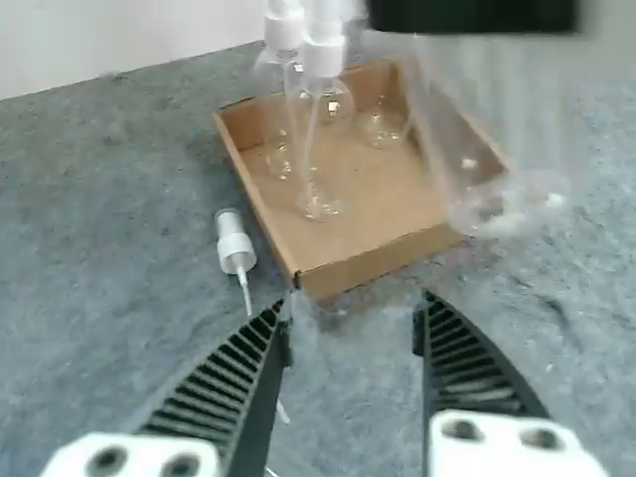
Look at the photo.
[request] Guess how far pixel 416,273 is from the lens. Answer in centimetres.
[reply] 27.9 centimeters
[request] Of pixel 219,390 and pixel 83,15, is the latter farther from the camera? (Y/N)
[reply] Y
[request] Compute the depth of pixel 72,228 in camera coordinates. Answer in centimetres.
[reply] 31.1 centimeters
